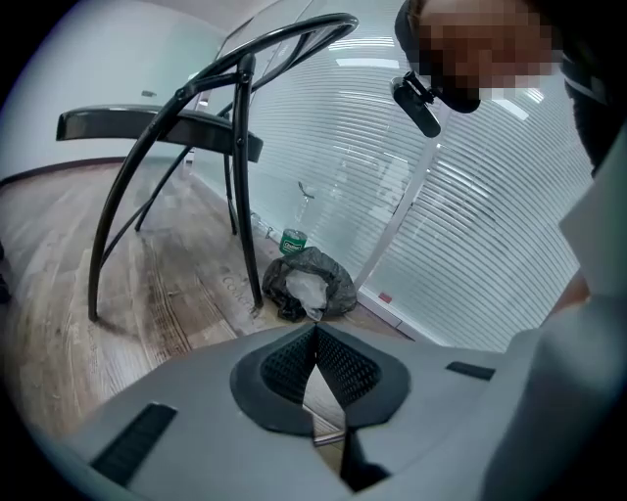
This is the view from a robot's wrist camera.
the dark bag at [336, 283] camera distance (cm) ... 46.2
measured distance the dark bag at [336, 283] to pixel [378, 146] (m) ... 0.521
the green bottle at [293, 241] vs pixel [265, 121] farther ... pixel [265, 121]
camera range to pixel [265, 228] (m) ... 0.762
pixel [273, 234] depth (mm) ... 738
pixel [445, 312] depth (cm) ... 43.2
